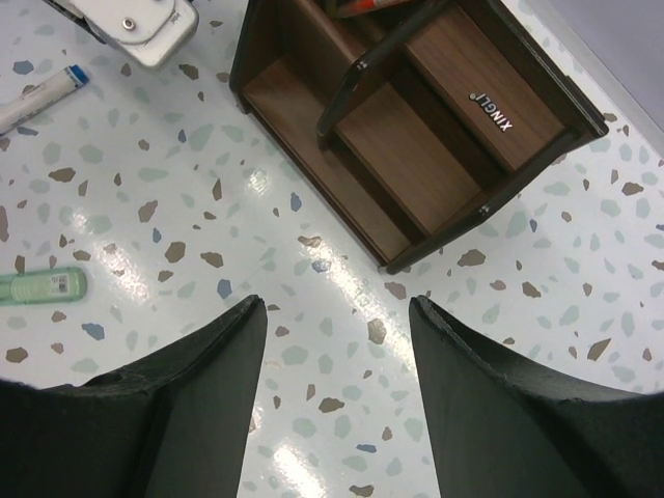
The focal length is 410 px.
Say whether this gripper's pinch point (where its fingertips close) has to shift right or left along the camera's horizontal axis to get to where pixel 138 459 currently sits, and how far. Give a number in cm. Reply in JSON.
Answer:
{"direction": "left", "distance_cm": 2.8}

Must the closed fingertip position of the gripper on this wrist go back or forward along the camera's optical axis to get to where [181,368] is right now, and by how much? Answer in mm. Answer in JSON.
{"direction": "back", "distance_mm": 69}

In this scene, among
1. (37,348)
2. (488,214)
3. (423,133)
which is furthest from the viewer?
(37,348)

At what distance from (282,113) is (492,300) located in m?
0.229

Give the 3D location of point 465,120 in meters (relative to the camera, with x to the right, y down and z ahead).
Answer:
(0.069, -0.075, 0.226)

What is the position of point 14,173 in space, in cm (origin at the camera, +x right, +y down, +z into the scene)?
(-26.3, -6.6, 32.6)

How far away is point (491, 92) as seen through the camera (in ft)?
0.731

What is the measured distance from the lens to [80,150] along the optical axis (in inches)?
13.02

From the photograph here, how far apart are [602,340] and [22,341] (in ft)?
1.576

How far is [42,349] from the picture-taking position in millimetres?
318

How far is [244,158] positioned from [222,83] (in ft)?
0.220

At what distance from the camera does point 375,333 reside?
0.339 m

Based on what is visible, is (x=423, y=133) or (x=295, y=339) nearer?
(x=423, y=133)

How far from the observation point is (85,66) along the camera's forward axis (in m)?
0.336

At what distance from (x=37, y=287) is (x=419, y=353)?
311mm

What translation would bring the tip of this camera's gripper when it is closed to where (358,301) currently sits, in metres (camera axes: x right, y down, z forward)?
(0.016, 0.020, 0.190)

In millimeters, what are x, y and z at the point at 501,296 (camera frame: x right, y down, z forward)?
(138, 35, 349)

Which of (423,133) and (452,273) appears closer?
(423,133)

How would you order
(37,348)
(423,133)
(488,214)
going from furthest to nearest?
(37,348) → (423,133) → (488,214)

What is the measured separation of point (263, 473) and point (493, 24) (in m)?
0.349

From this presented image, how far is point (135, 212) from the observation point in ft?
1.085

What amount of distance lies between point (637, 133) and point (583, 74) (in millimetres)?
73

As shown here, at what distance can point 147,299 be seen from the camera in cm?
32.7

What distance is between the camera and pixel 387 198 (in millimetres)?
294

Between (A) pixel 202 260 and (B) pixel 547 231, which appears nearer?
(A) pixel 202 260

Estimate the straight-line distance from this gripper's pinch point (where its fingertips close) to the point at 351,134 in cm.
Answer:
14.6

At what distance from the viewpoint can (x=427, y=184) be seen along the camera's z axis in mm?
261
